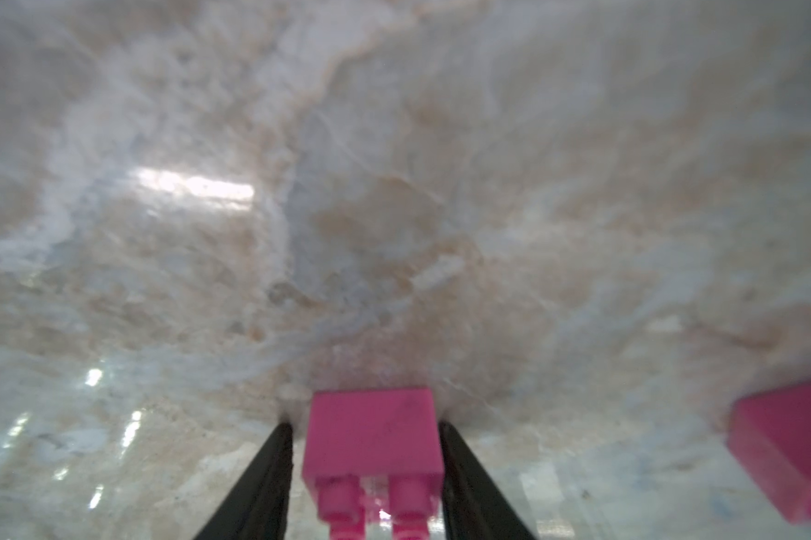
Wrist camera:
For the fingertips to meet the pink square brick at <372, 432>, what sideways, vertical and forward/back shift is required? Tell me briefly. I'd say 0.0 inches left, 0.7 inches up and 0.4 inches back.
